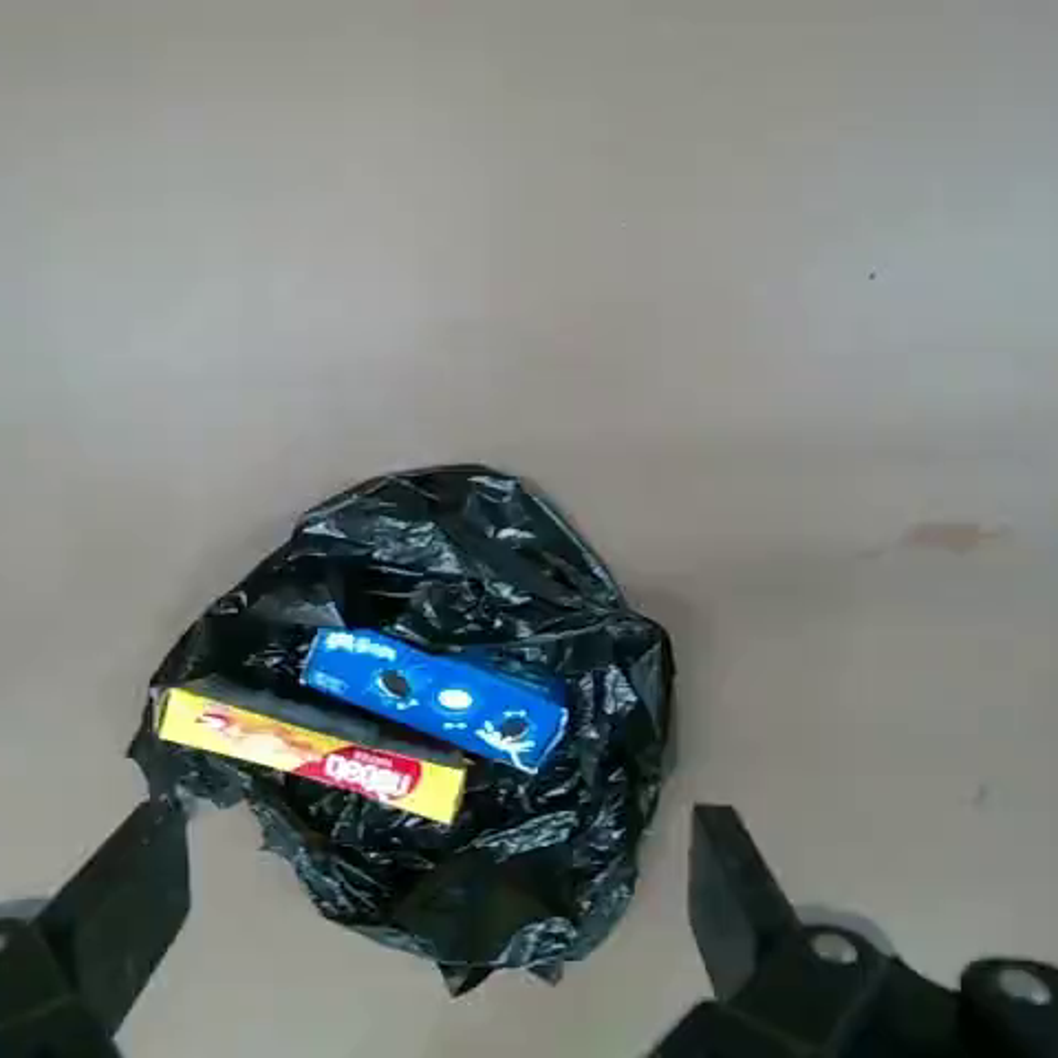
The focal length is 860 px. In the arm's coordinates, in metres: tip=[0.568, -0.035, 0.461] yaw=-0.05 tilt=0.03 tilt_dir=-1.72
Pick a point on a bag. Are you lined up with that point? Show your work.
Bag: pixel (452, 560)
Where the gripper would land: (488, 522)
Offset right in the image ≈ -0.021 m
Offset up in the image ≈ -0.019 m
Image right, in the arm's axes = (cos(yaw), sin(yaw)) = (cos(-0.05), sin(-0.05)) = (0.999, -0.050)
Image up, in the arm's axes = (-sin(yaw), cos(yaw)) = (0.050, 0.999)
Move = offset right × image right + offset up × image up = -0.021 × (0.999, -0.050) + (-0.019) × (0.050, 0.999) = (-0.022, -0.018) m
Target = tip + move = (0.568, -0.035) + (-0.022, -0.018) = (0.546, -0.053) m
Length of the move = √((-0.022)² + (-0.018)²) = 0.028 m
Lined up (within 0.02 m)? 0.028 ≥ 0.02, so no
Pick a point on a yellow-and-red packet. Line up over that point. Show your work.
Yellow-and-red packet: pixel (413, 783)
Where the gripper would land: (488, 522)
Offset right in the image ≈ -0.048 m
Offset up in the image ≈ -0.167 m
Image right, in the arm's axes = (cos(yaw), sin(yaw)) = (cos(-0.05), sin(-0.05)) = (0.999, -0.050)
Image up, in the arm's axes = (-sin(yaw), cos(yaw)) = (0.050, 0.999)
Move = offset right × image right + offset up × image up = -0.048 × (0.999, -0.050) + (-0.167) × (0.050, 0.999) = (-0.056, -0.164) m
Target = tip + move = (0.568, -0.035) + (-0.056, -0.164) = (0.512, -0.199) m
Length of the move = √((-0.056)² + (-0.164)²) = 0.173 m
Lined up before the move (within 0.02 m)? 0.173 ≥ 0.02, so no
